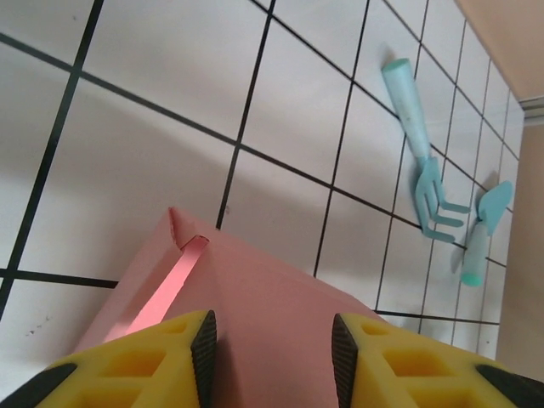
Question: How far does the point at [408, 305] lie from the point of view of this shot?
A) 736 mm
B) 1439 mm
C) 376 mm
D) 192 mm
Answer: C

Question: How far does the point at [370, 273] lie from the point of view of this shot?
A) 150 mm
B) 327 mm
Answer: B

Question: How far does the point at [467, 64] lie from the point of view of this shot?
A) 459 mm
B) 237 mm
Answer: A

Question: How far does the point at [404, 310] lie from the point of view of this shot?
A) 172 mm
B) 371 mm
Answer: B

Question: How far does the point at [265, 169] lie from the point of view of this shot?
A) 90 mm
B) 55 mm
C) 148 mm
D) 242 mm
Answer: D

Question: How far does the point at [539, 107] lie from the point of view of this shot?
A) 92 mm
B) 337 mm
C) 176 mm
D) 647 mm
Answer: D

